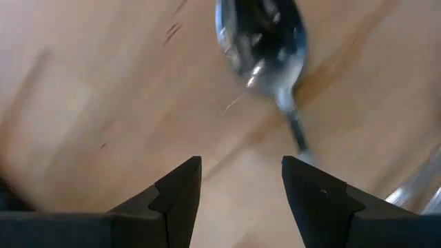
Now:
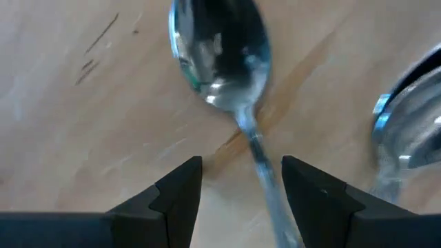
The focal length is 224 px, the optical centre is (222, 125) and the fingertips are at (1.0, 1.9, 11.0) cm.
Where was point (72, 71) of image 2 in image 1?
[160, 33]
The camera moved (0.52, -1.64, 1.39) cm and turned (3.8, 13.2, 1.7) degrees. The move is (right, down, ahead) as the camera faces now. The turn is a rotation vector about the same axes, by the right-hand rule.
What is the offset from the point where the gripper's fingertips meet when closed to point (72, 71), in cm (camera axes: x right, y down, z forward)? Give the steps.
Match in image 1: (160, 33)
Lens distortion: small
Corrected for the turn = (160, 33) rotated by (-3.8, -13.2, -1.7) degrees = (99, 45)
Shift in x = 99 - 72 = 27 px
Pixels from centre = 99 - 222 = -123 px
Depth = (focal length * move right - pixels from centre * move ahead) / shift = (224 * 0.52 - (-123) * 1.39) / 27 = (116.48 - (-170.97)) / 27 = 287.45 / 27 = 10.6 cm
Right of the camera = (x - centre x) * depth / focal length = (72 - 222) * 10.6 / 224 = -7.1 cm
Down from the camera = (y - centre y) * depth / focal length = (71 - 125) * 10.6 / 224 = -2.6 cm
From the fingertips = (right, down, depth) - fingertips = (-7.1, -2.6, 10.6) - (1.0, 1.9, 11.0) = (-8.1, -4.5, -0.4) cm
Between the fingers? no
